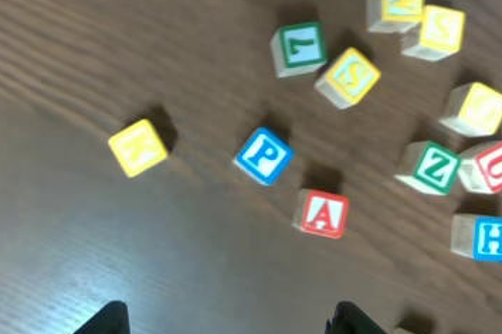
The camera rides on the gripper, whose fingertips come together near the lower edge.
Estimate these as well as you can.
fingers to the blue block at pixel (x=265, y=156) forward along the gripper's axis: 22.0 cm
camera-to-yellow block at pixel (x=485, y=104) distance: 33.0 cm
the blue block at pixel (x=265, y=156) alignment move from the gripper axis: 2.8 cm to the right / 6.3 cm down
